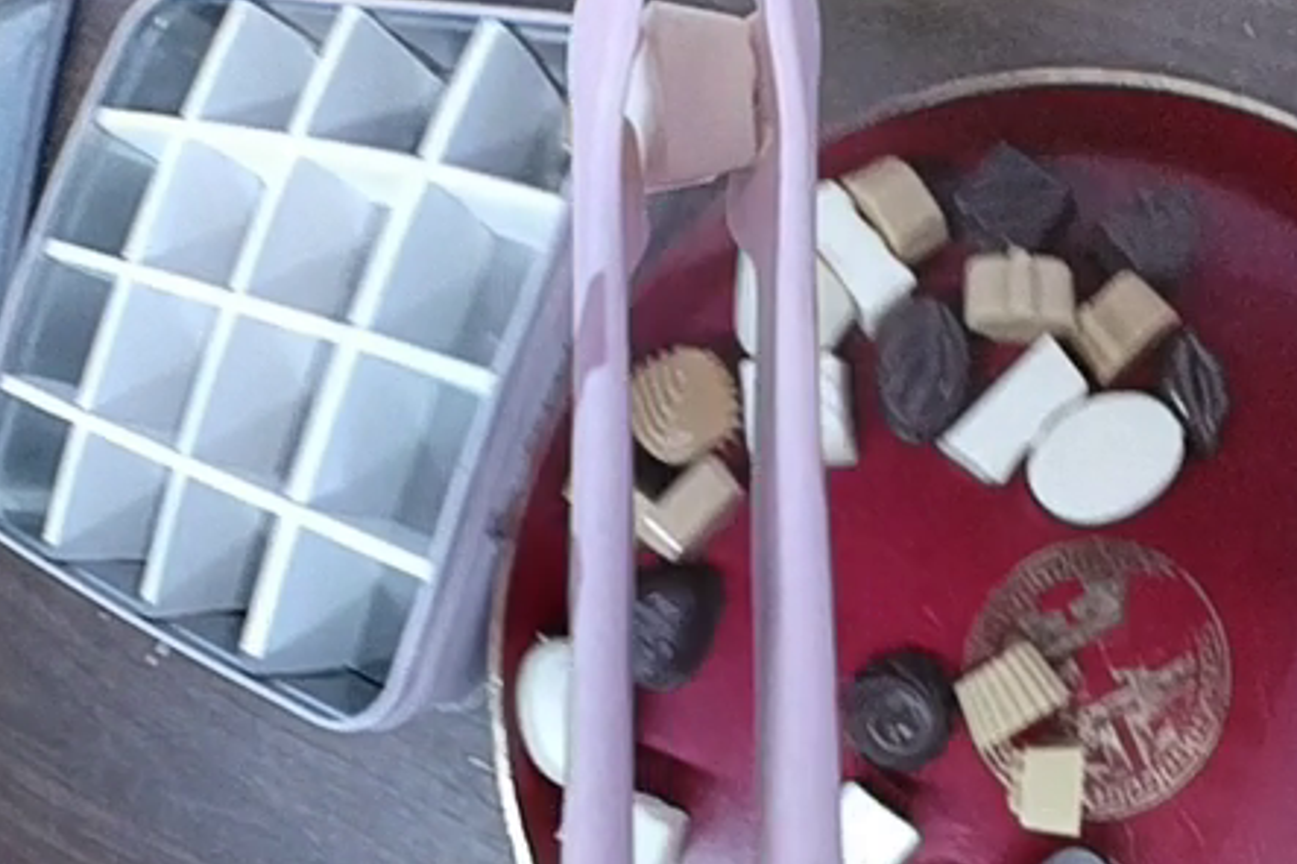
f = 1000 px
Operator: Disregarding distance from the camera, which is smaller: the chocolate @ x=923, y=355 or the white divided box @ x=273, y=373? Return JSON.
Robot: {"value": "chocolate"}
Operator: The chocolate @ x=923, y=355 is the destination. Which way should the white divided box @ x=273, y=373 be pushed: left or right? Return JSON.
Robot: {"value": "right"}
